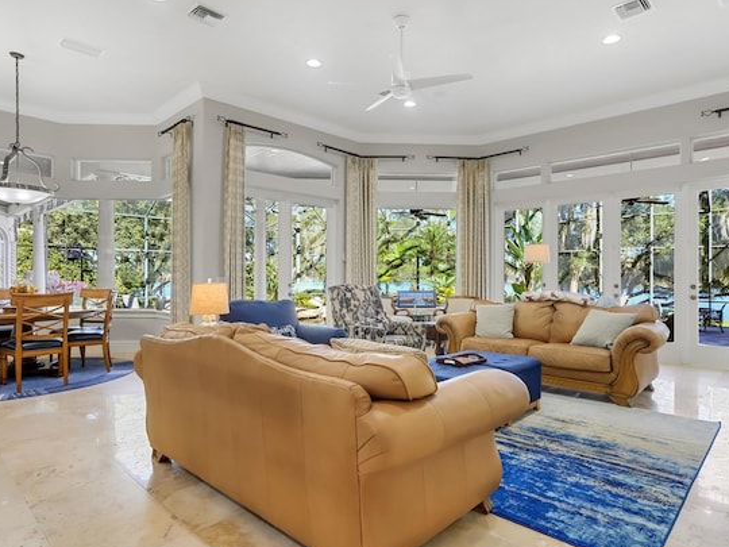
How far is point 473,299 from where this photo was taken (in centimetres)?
612

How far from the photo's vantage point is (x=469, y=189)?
7399 millimetres

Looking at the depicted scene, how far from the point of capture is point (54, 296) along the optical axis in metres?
4.73

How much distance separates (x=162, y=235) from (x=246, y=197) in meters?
1.49

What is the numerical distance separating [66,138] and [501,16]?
6170 millimetres

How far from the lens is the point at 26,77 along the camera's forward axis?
562cm

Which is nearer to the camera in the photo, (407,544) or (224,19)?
(407,544)

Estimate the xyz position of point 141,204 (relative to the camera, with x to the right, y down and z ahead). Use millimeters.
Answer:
(-3279, -1017, 7074)

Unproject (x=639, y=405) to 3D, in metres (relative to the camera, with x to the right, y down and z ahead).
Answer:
(2.36, 1.14, 3.87)

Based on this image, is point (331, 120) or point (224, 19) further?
point (331, 120)

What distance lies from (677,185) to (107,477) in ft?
21.5

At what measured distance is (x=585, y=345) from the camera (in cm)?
424

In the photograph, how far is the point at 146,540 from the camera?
2047 millimetres

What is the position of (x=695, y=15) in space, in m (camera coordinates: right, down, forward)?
(2.90, -2.25, 3.90)

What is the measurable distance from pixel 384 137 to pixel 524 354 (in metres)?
4.45

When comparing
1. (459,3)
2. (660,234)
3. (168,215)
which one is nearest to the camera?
(459,3)

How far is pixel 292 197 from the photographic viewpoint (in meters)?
6.91

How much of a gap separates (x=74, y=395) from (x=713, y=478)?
199 inches

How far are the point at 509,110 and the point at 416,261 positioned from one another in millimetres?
2874

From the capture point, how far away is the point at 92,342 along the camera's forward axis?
211 inches

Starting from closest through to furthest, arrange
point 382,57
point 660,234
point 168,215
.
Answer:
point 382,57 < point 660,234 < point 168,215

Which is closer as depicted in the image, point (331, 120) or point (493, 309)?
point (493, 309)

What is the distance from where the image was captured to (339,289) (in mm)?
5700
